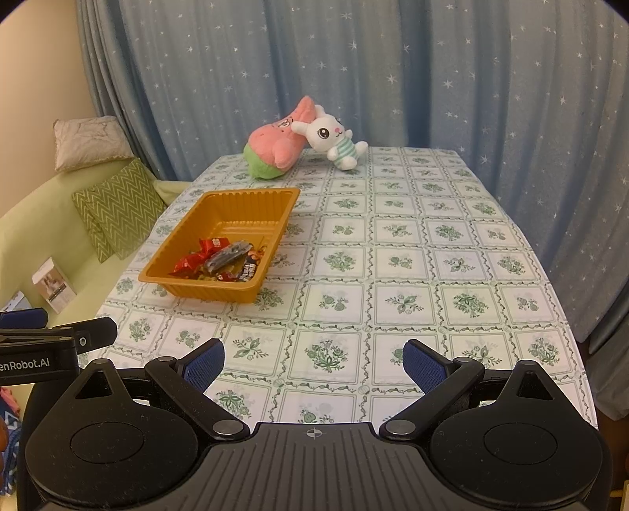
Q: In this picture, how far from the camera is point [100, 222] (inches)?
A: I'd say 42.2 inches.
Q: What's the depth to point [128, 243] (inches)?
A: Close to 45.5 inches.
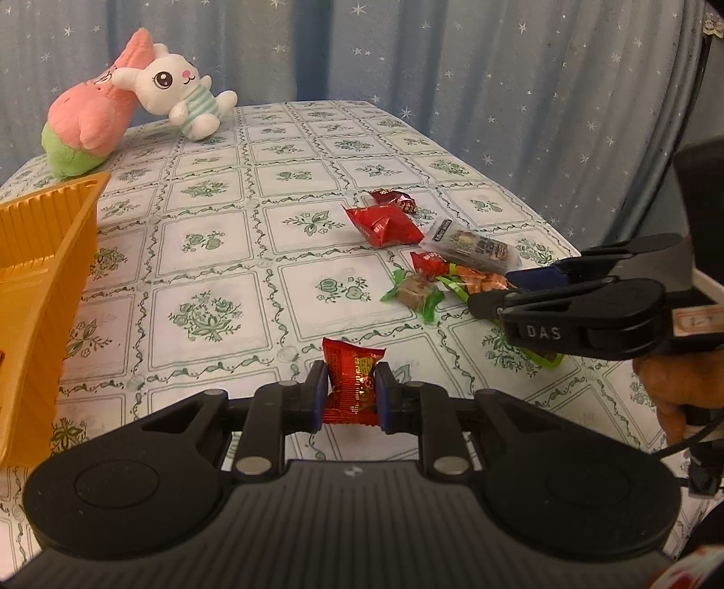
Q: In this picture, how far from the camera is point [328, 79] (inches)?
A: I'd say 26.2 inches.
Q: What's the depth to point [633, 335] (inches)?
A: Close to 3.7 inches.
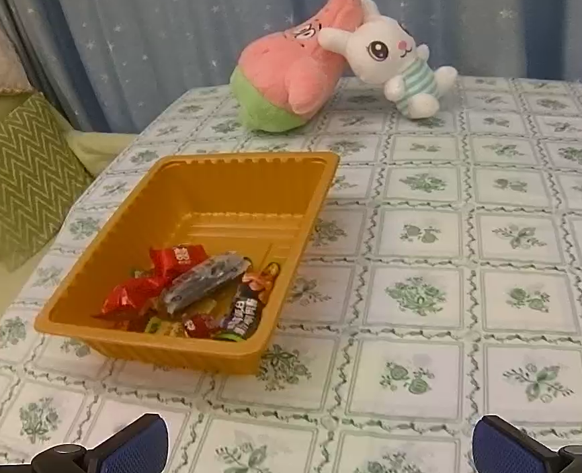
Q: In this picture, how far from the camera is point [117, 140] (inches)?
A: I'd say 51.5 inches.
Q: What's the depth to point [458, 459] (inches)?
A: Close to 11.6 inches.
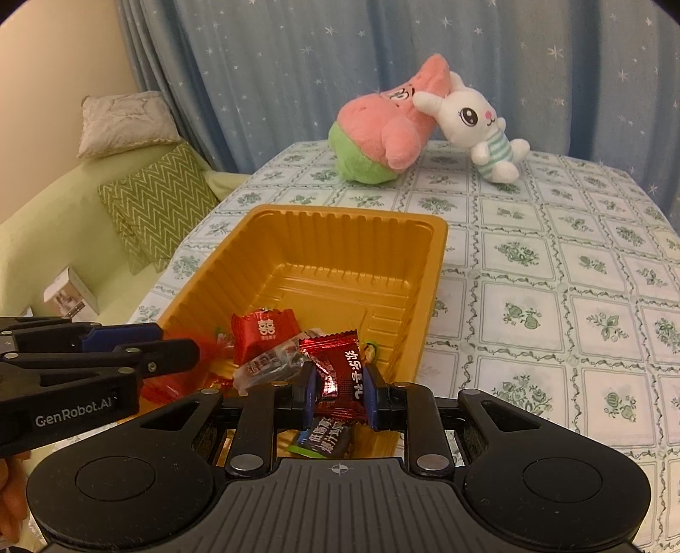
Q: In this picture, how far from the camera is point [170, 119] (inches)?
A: I'd say 40.2 inches.
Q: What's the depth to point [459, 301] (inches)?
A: Close to 11.3 inches.
